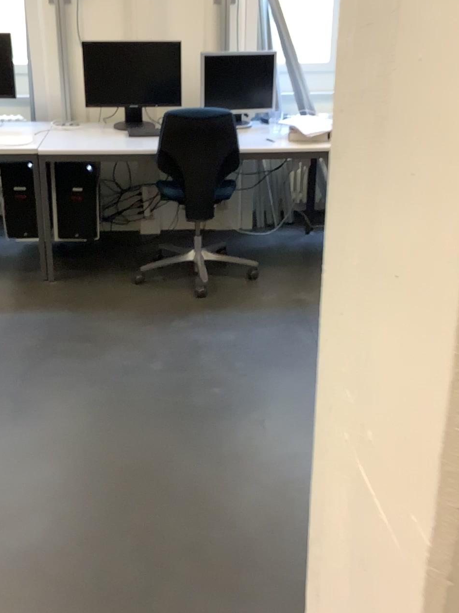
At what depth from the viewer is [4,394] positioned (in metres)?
3.07

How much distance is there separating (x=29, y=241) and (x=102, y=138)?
0.75 m

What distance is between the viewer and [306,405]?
3.05 meters

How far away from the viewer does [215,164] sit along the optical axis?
13.2 ft

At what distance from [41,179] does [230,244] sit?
1184mm

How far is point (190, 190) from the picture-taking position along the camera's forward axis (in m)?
3.98

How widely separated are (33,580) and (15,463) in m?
0.57

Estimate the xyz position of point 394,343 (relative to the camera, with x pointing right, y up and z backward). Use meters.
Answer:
(0.23, -0.05, -1.11)

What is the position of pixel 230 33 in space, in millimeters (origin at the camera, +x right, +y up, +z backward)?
(6, 1638, -4645)

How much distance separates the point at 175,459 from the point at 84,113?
267 cm

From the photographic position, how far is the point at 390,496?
3.74 feet

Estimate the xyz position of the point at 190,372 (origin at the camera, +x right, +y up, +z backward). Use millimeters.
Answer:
(-164, -276, -3284)

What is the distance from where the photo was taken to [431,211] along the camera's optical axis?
965mm

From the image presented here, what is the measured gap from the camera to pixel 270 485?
8.45 ft

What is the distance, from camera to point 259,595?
213 cm

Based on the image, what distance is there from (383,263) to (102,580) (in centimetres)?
142

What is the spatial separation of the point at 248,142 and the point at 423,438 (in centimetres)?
333

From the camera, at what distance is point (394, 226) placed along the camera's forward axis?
1.09 m
